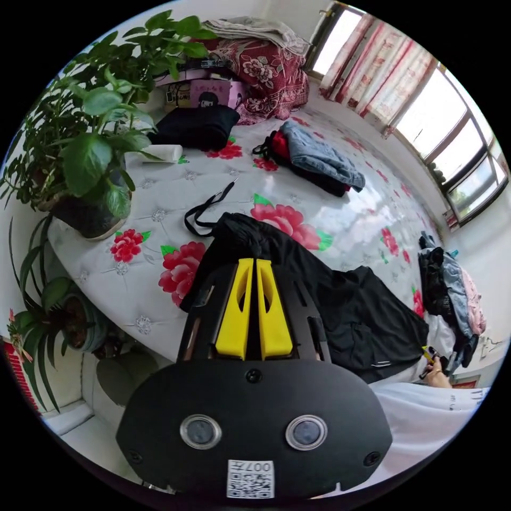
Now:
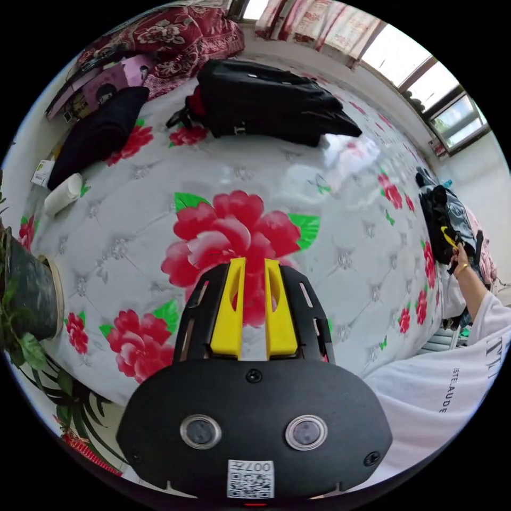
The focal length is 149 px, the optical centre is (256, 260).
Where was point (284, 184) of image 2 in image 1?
[316, 213]
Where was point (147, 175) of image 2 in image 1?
[237, 176]
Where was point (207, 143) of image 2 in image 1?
[276, 174]
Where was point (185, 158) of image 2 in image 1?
[263, 177]
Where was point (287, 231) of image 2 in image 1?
[313, 237]
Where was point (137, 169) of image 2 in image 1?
[231, 169]
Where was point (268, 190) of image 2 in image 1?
[307, 213]
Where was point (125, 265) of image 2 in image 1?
[210, 216]
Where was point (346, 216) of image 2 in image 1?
[351, 243]
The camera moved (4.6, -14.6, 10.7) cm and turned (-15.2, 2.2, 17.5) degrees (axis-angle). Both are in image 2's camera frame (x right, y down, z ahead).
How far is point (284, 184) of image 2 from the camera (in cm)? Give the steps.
In image 1: (316, 213)
Lens distortion: too large to triangulate
Depth ~ 24.9 cm
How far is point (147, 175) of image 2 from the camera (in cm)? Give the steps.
In image 1: (237, 176)
Lens distortion: too large to triangulate
Depth ~ 19.9 cm
